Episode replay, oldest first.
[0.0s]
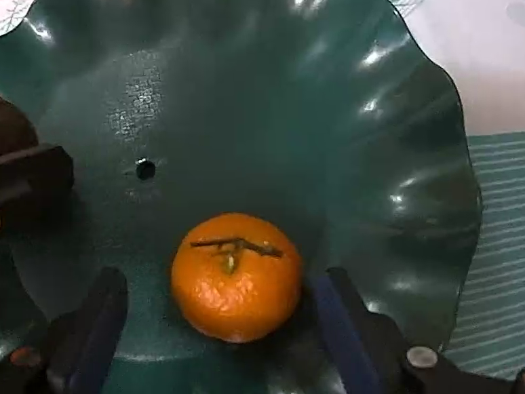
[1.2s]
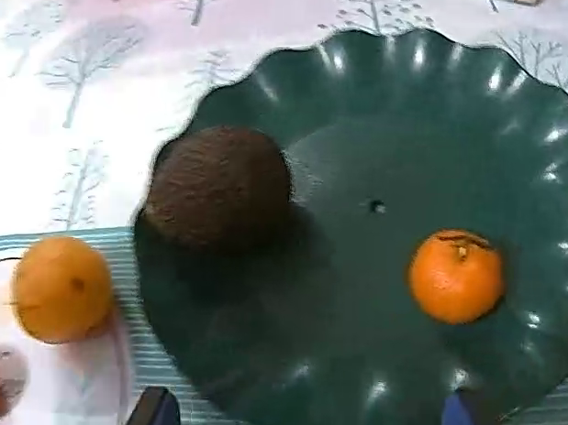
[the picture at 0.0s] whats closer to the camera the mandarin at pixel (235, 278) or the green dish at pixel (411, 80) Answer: The mandarin.
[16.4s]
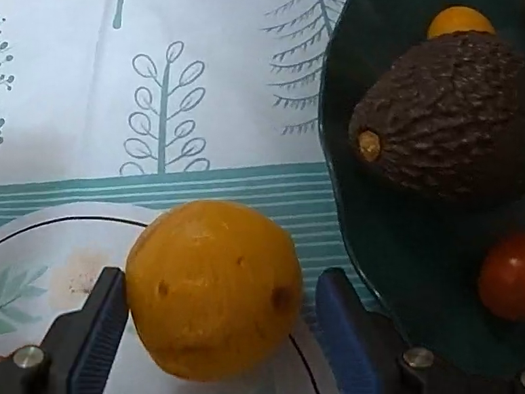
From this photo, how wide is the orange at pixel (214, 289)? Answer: 5 centimetres.
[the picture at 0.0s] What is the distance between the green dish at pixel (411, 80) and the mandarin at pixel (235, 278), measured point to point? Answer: 10 centimetres.
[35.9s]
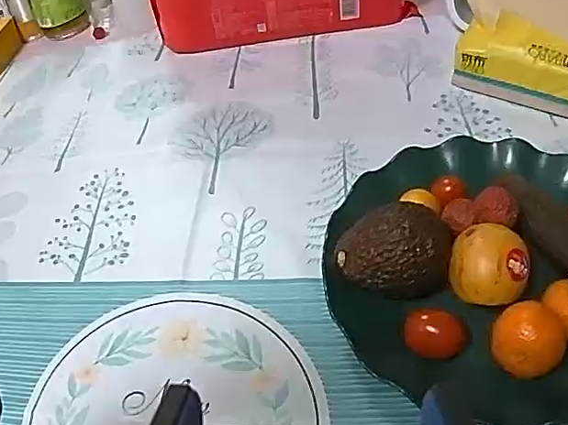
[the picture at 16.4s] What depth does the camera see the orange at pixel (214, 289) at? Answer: 10 centimetres.
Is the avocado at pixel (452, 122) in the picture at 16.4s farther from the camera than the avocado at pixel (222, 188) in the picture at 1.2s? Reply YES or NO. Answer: NO.
